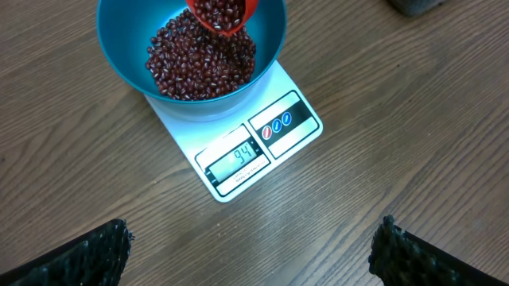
> How far ahead of your fingertips is the bowl @ 131,19, counting only the way the gripper faces, in millimeters?
220
> How far ahead of your fingertips is the scoop @ 225,32, counting only the way the gripper faces, in millimeters?
179
> How far ahead of your fingertips is the white scale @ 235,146, counting only the way the gripper faces, in millimeters?
192
> hmm, the scoop @ 225,32... left of my hand or right?
left
